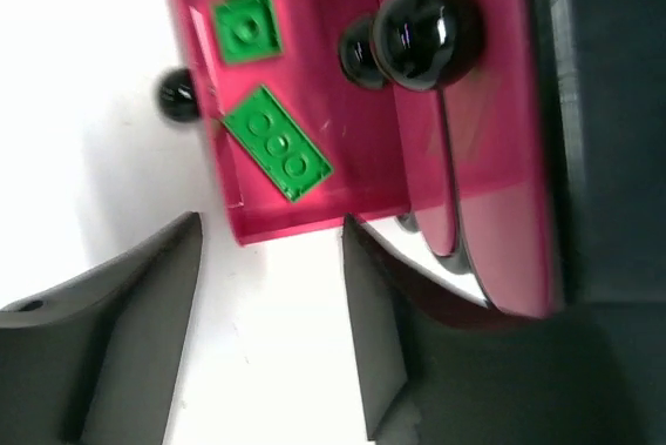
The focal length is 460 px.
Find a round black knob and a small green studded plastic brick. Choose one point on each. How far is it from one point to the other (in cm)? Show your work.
Round black knob: at (427, 27), depth ≈ 12.1 cm
Small green studded plastic brick: at (258, 123), depth ≈ 26.4 cm
Difference in the image plane ≈ 5.6 cm
Depth difference = 26.4 - 12.1 = 14.3 cm
Total distance = sqrt(difference in the image plane^2 + depth difference^2) = sqrt(5.6^2 + 14.3^2) = 15.4 cm
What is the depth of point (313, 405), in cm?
31.4
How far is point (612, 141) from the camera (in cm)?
10.3
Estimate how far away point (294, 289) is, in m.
0.299
